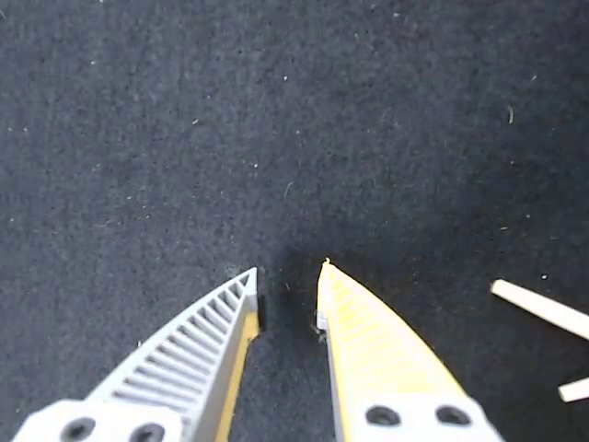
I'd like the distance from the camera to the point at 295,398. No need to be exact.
5 inches

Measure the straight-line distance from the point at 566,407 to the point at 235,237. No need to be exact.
4 inches

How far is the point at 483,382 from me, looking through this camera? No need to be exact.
5 inches

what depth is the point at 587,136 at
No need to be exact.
5 inches

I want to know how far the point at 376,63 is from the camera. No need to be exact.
5 inches

